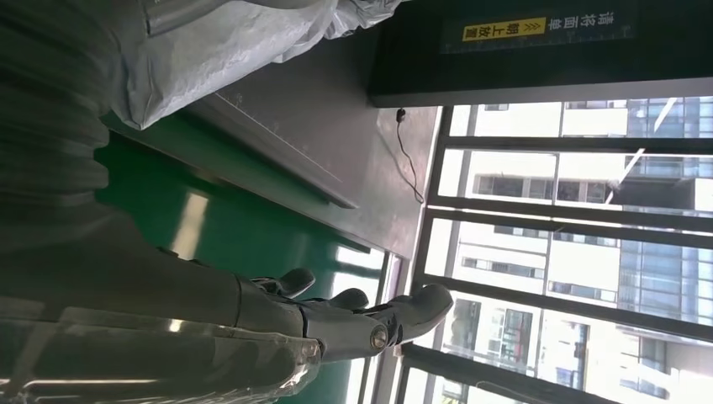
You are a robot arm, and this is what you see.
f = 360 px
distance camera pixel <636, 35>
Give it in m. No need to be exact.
0.38 m

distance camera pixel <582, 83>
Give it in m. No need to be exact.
0.39 m

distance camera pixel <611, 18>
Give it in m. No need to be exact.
0.39 m

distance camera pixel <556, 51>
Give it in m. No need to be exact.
0.41 m

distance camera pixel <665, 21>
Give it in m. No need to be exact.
0.37 m

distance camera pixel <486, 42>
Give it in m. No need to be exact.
0.45 m

